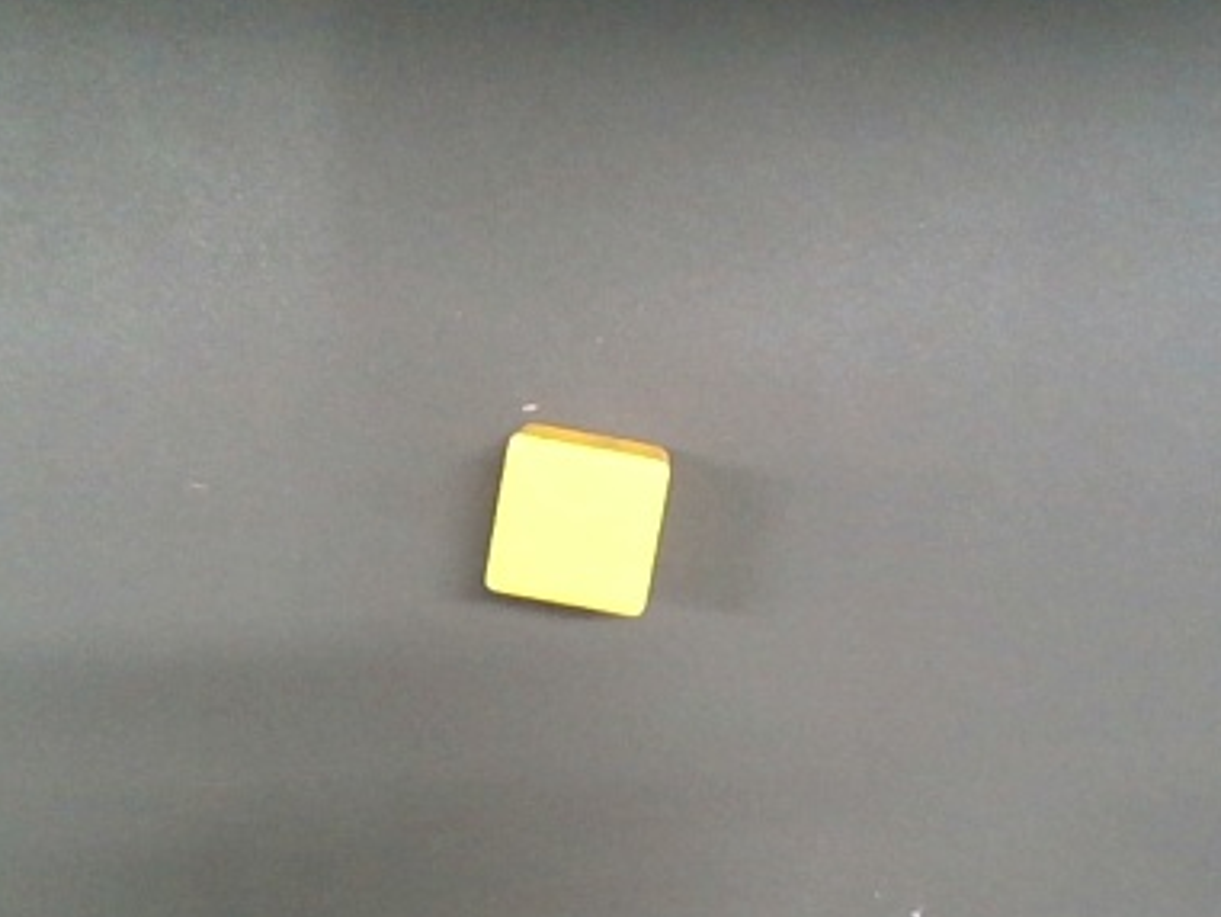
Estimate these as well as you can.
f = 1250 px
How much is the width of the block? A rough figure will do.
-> 2 inches.
